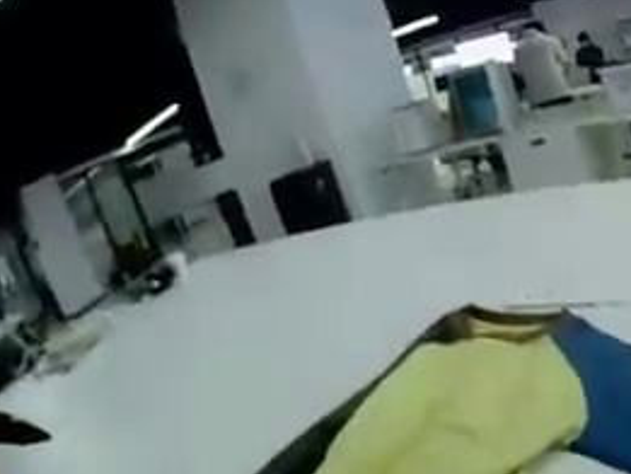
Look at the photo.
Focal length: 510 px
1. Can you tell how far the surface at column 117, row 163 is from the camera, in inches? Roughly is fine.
Maybe 259 inches.
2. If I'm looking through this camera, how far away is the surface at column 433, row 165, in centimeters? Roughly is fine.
It's roughly 361 centimeters from the lens.
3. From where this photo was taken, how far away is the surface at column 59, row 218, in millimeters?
I'd estimate 6258 millimeters.
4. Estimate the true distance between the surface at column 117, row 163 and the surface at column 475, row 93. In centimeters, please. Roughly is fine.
approx 540 centimeters
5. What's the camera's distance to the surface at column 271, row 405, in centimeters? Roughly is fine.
Around 63 centimeters.
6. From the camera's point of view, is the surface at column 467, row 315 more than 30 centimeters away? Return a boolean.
true
